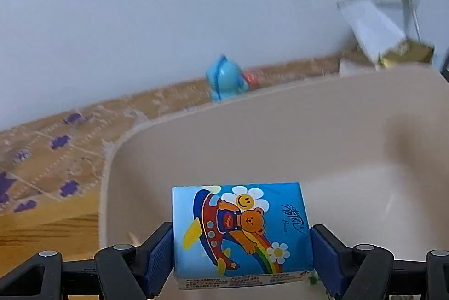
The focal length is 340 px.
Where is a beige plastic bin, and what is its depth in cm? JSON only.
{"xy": [337, 142], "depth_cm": 30.6}
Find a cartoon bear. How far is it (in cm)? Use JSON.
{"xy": [240, 234], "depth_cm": 13.8}
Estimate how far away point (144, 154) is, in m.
0.240
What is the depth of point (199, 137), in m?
0.256
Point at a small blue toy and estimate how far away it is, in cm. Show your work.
Location: (225, 77)
Edge pixels: (209, 86), (241, 70)
Size in pixels = √((241 - 209)² + (86 - 70)²) = 36 px
Physical size ≈ 4.6 cm
Distance from the camera = focal length × physical size / size in pixels = 340 × 4.6 / 36 = 43.4 cm
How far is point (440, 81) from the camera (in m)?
0.277
